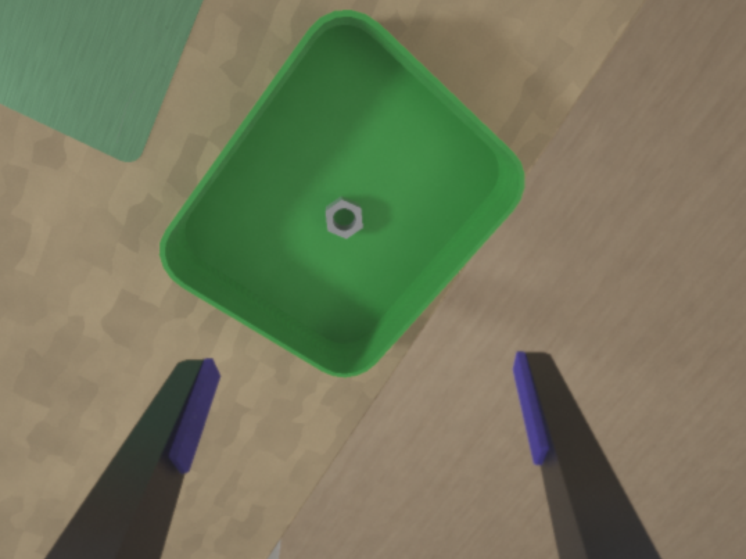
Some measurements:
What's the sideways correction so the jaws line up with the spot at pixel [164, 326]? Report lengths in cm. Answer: left: 13.3 centimeters
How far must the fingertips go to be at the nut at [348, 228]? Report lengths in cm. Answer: 15.9 centimeters
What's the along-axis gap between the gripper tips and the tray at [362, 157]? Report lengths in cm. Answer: 16.3 centimeters
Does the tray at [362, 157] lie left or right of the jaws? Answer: left
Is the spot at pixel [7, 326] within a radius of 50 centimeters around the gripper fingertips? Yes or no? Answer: yes
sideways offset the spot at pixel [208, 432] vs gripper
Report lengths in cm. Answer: left: 12.0 centimeters
